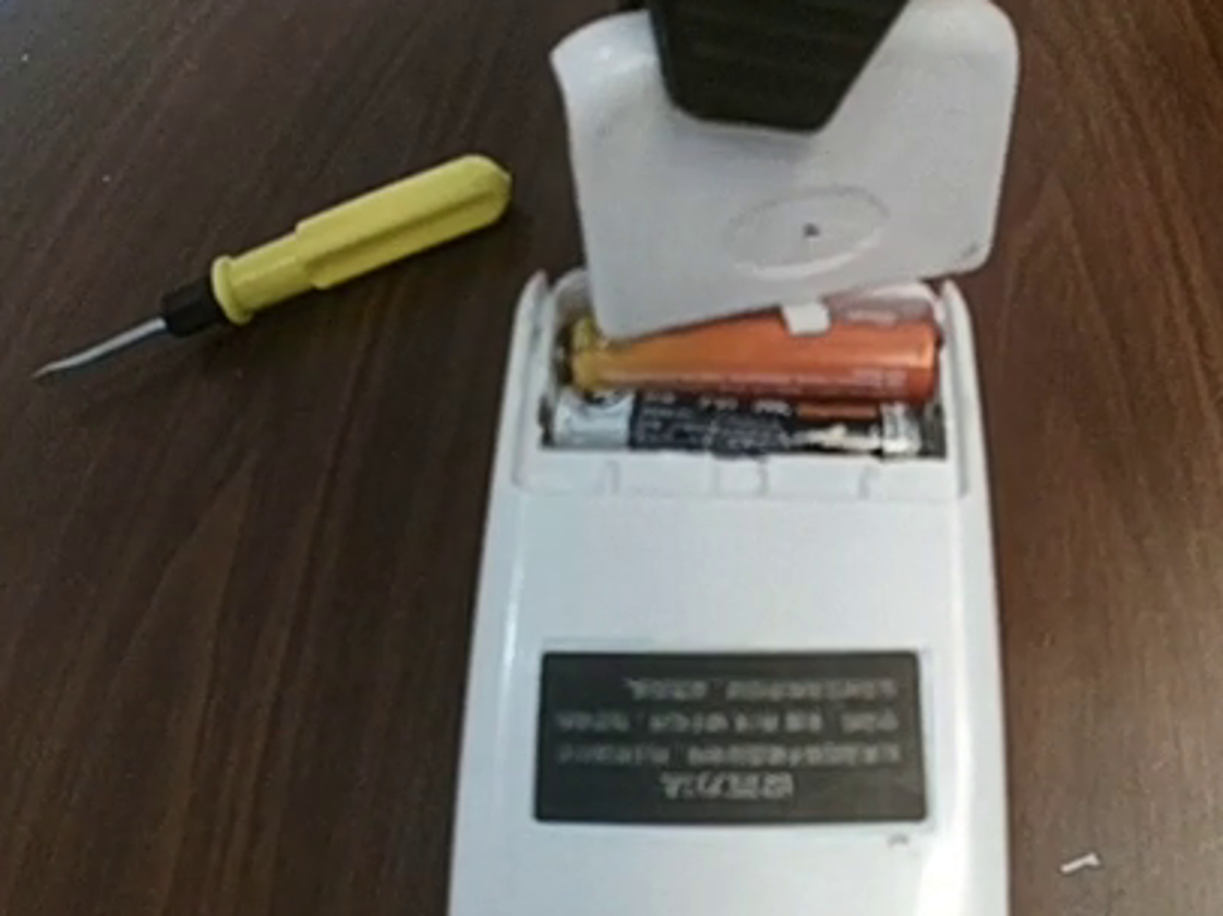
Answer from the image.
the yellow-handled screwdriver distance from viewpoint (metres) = 0.24
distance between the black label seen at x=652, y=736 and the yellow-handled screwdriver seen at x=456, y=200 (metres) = 0.19
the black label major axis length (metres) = 0.04
